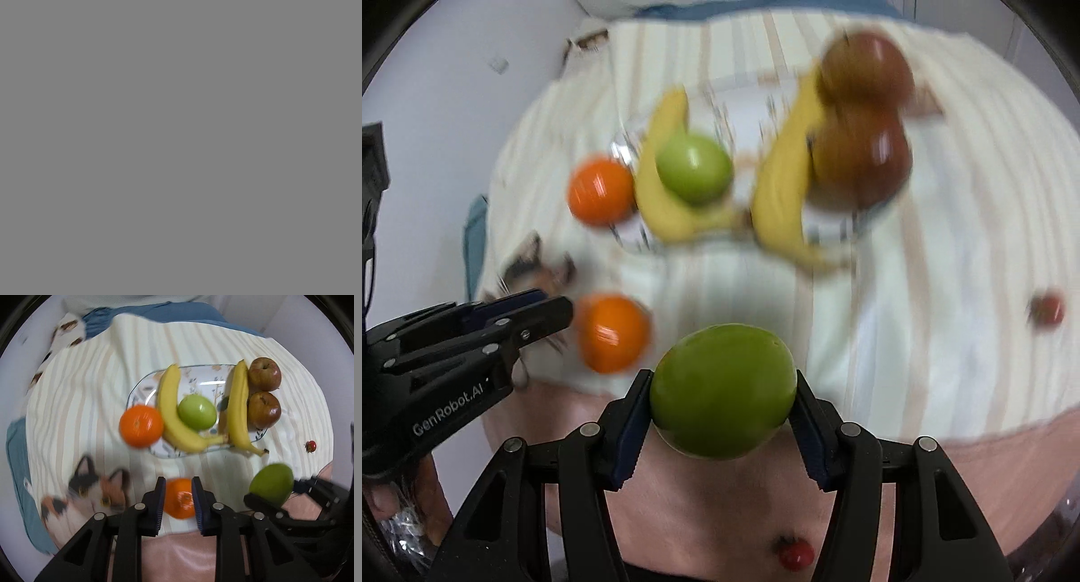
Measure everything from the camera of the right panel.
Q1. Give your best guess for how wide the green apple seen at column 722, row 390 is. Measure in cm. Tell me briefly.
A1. Roughly 5.2 centimeters.

